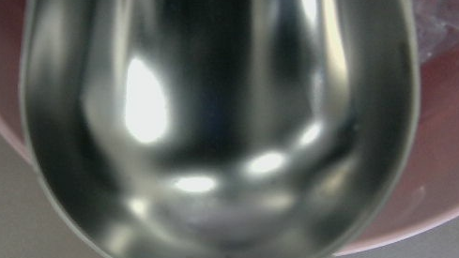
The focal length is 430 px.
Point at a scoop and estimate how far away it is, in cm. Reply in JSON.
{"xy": [220, 113], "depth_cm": 11.7}
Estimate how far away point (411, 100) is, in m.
0.10
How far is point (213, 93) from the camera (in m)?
0.12
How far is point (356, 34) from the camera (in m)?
0.11
